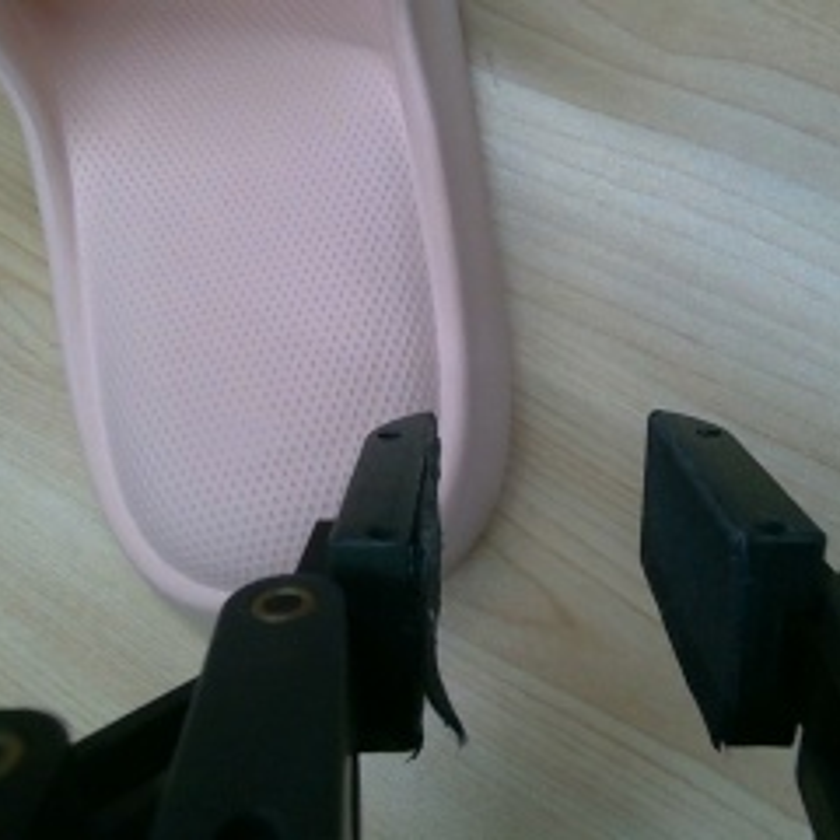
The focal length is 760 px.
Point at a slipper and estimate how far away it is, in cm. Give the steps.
Pixel: (250, 127)
Edges: (57, 308), (488, 237)
Size in the image = √((488 - 57)² + (308 - 237)²) = 437 px
Actual size ≈ 8.8 cm
Distance from the camera = focal length × actual size / size in the image = 760 × 8.8 / 437 = 15.3 cm
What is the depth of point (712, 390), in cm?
16.2
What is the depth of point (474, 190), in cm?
15.9
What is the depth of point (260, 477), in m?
0.139
